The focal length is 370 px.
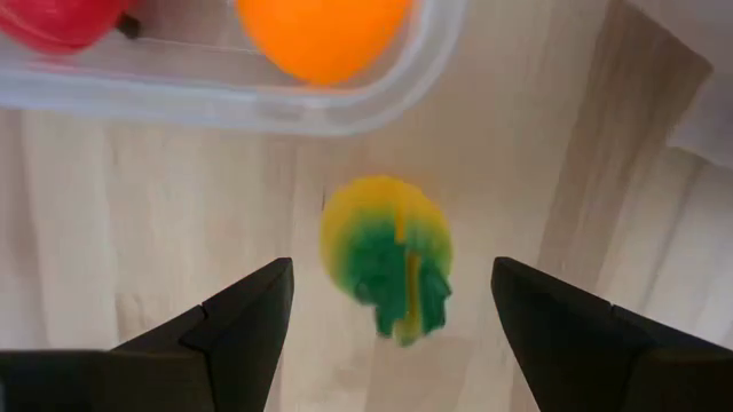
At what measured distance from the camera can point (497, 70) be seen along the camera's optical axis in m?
0.145

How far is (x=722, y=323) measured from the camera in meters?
0.161

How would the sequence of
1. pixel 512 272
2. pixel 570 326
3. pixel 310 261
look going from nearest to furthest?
1. pixel 570 326
2. pixel 512 272
3. pixel 310 261

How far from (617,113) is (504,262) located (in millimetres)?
90

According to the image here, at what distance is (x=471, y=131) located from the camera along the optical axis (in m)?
0.152

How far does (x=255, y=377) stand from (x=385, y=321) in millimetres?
40

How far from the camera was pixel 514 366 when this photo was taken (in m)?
0.175

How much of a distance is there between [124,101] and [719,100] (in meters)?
0.241

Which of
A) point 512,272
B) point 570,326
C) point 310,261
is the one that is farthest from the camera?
point 310,261

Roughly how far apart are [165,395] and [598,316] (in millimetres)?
74

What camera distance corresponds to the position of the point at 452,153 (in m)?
0.155

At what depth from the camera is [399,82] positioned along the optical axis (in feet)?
0.493

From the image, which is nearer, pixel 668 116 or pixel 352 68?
pixel 352 68

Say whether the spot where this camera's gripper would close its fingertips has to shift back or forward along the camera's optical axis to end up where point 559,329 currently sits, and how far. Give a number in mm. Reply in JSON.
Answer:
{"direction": "back", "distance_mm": 31}

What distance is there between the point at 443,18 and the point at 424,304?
109 millimetres

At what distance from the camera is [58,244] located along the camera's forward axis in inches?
7.41

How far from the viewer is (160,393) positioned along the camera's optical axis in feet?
0.152

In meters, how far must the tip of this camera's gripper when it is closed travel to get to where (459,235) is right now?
0.063

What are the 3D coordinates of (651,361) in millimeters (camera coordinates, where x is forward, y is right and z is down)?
(57, 44, 23)

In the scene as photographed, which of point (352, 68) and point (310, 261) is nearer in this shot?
point (352, 68)

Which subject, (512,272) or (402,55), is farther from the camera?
(402,55)

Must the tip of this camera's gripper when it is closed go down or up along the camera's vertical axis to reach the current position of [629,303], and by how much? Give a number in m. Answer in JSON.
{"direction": "down", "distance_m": 0.024}

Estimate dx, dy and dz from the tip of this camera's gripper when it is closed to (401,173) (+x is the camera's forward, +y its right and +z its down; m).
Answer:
(0.050, 0.006, -0.034)

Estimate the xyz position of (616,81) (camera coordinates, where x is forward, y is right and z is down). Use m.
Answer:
(0.141, 0.098, -0.049)

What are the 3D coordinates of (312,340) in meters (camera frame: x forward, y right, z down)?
(0.186, -0.025, 0.066)

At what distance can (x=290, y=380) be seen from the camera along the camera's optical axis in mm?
193

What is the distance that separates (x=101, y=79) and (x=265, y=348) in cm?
15.3
